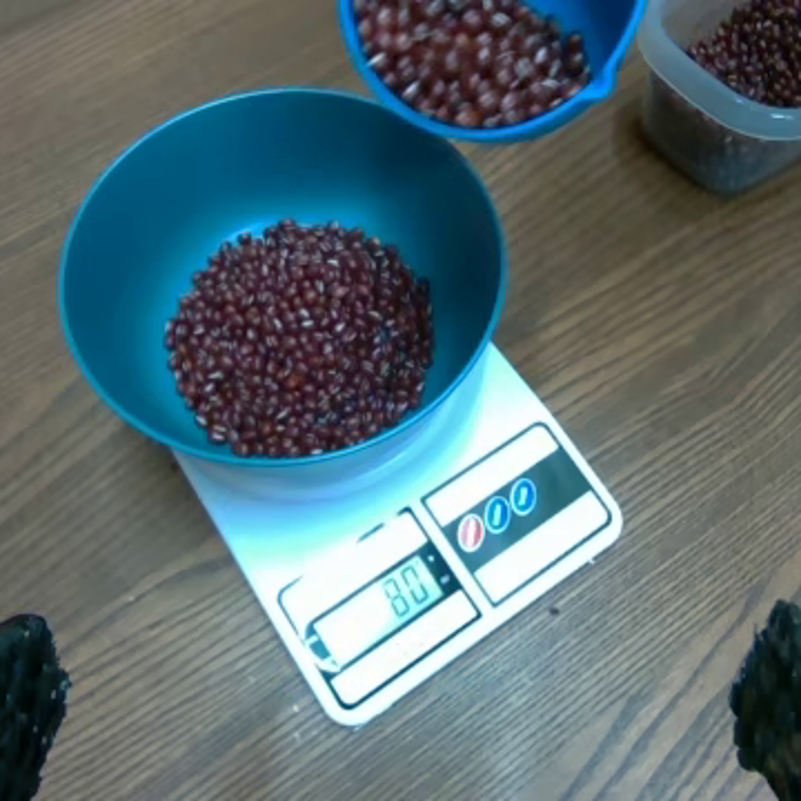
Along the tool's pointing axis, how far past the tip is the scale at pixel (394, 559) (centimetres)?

17.6

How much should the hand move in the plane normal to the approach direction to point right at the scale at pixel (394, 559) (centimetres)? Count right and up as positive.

[-0.8, -12.3]

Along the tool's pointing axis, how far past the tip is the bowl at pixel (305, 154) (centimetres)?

27.0

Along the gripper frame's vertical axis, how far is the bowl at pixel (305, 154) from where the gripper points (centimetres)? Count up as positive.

2.9

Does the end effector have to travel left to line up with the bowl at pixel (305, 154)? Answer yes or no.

Yes.

